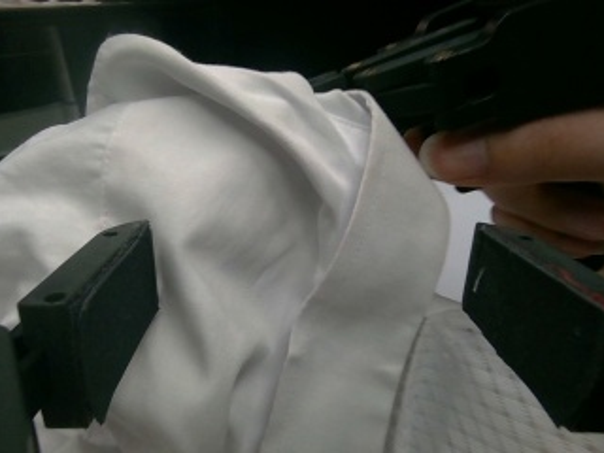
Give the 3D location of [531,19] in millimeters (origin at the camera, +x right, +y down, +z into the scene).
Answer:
(56, -51, 104)

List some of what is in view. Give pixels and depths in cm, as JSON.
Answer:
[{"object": "white cloth", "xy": [231, 234], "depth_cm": 10.8}]

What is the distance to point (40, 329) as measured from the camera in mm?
60

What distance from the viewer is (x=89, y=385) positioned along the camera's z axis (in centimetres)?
6.5

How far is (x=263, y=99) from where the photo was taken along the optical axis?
110 millimetres

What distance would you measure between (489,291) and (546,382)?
0.071 ft

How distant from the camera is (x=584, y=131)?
0.112m

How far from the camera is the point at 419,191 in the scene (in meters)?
0.133

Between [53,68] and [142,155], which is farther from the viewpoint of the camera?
[53,68]

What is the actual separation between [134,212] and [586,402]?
0.098 m

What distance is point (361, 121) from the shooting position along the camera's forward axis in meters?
0.131

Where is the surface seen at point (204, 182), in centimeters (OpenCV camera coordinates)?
(-2.5, -1.1, 10.3)

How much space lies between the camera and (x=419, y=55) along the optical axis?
127 millimetres

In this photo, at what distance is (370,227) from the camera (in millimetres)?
124

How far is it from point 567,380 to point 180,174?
9.1 centimetres

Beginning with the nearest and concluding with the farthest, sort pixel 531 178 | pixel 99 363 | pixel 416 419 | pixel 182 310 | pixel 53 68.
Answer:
pixel 99 363
pixel 182 310
pixel 531 178
pixel 416 419
pixel 53 68

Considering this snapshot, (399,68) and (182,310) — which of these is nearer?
(182,310)

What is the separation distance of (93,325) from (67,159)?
0.055m
